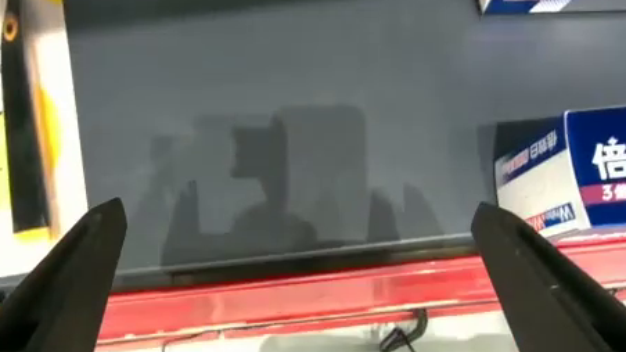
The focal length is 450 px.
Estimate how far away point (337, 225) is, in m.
0.217
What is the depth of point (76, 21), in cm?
24.6
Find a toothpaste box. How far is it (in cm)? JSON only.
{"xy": [598, 168], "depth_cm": 16.2}
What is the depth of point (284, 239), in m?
0.217
